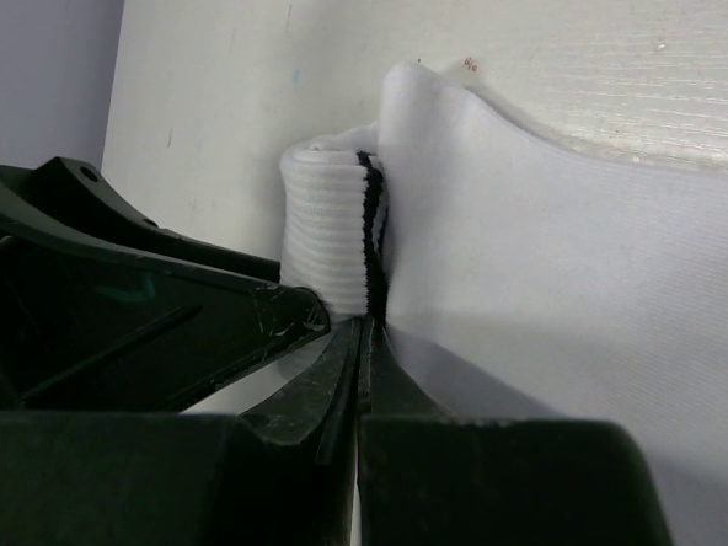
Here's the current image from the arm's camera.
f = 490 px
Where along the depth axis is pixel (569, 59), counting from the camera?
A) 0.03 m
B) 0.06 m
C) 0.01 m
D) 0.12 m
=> D
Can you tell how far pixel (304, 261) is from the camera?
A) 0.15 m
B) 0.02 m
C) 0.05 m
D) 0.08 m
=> A
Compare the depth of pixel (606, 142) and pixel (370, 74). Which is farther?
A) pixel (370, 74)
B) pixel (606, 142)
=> A
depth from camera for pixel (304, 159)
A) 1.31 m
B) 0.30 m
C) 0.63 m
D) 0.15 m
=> D
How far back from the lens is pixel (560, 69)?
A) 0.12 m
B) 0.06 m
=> A
